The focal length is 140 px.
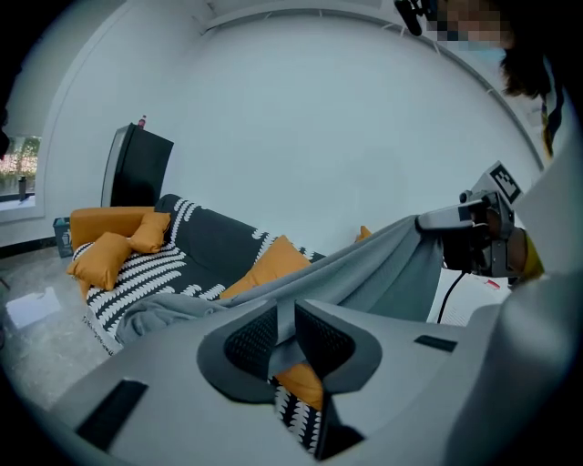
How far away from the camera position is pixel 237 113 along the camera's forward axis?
64.8cm

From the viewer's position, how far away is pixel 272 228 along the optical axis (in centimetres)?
69.1

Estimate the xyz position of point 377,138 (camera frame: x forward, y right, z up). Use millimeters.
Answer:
(518, 437, 465)

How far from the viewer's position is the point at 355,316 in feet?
0.232

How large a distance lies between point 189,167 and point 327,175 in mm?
890

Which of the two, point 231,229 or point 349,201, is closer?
point 349,201

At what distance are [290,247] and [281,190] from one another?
0.933ft

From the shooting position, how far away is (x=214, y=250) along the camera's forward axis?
2.176ft

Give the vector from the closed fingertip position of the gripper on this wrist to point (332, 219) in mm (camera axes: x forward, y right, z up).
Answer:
(512, 204, 121)

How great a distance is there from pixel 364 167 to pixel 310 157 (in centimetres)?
26.2

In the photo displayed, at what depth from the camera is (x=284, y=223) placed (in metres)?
0.674

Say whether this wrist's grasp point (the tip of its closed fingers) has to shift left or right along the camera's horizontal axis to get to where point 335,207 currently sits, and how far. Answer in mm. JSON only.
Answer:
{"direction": "right", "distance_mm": 215}

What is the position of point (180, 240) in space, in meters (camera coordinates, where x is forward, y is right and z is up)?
(0.701, -0.636, -0.038)

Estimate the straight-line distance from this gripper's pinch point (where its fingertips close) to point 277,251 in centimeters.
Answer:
44.0

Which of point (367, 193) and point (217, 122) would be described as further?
point (217, 122)

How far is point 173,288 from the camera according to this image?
428 mm

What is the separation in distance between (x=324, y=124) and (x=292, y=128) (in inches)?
6.38

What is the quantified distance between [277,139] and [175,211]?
0.747m

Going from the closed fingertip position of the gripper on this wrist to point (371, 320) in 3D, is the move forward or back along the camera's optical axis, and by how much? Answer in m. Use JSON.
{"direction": "back", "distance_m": 0.047}

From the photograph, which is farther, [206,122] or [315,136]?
[206,122]

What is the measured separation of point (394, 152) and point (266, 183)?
2.168ft

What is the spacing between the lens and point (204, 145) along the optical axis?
28.33 inches

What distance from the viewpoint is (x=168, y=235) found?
0.713 metres

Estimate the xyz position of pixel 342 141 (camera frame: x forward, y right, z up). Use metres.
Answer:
(0.559, 0.265, 0.445)

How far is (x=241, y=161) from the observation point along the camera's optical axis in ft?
2.234
